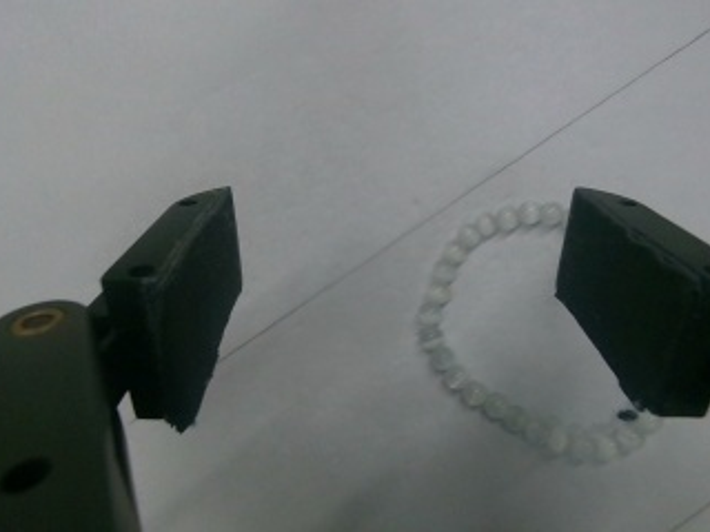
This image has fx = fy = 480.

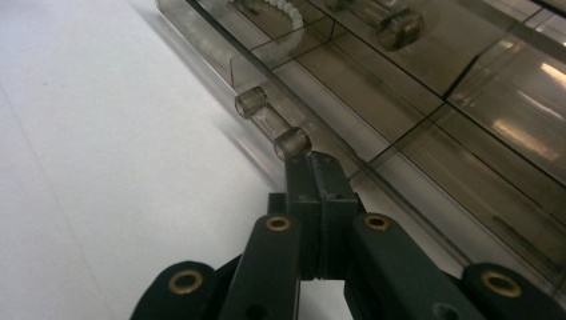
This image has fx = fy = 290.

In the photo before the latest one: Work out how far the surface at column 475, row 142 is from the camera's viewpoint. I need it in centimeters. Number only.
12.9
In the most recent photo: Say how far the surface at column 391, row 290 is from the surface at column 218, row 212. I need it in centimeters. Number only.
7.5
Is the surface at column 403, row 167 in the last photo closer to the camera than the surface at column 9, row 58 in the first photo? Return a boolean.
True
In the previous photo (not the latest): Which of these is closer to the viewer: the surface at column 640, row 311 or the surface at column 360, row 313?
surface at column 640, row 311
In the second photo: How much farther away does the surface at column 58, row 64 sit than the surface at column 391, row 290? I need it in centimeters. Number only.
9.5
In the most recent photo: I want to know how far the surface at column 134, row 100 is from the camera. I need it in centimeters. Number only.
13.7
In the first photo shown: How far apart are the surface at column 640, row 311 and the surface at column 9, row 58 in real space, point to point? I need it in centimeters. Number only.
18.7
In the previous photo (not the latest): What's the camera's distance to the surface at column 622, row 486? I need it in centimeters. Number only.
11.0
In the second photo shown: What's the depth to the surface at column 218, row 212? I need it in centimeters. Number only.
11.1
